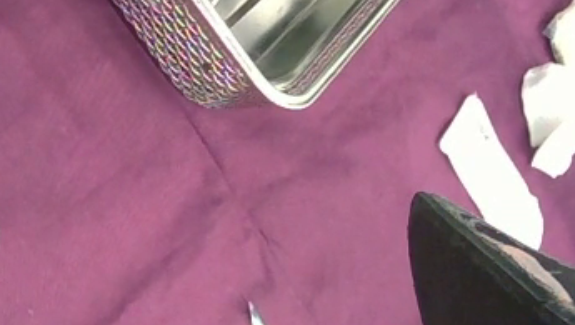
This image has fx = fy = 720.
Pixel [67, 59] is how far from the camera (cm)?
33.1
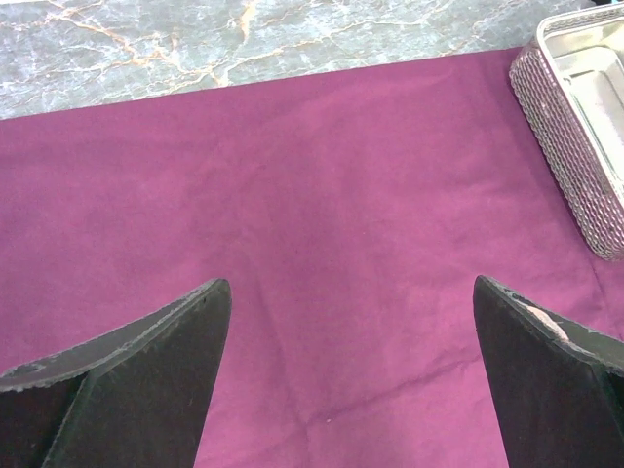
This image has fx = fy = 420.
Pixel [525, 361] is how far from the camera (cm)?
9.8
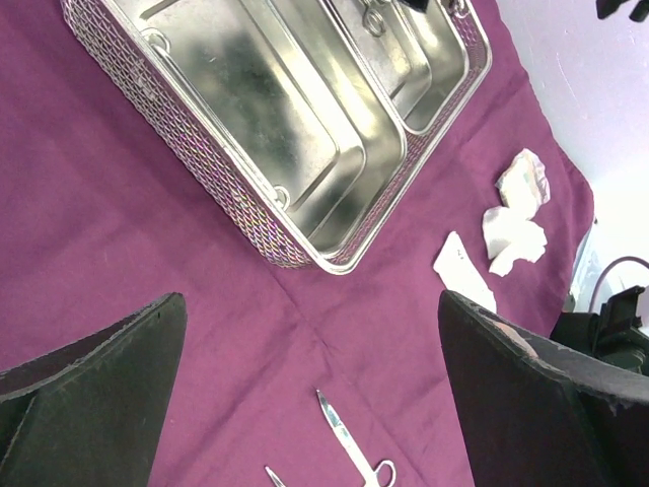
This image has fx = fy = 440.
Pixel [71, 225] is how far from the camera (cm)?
25.5
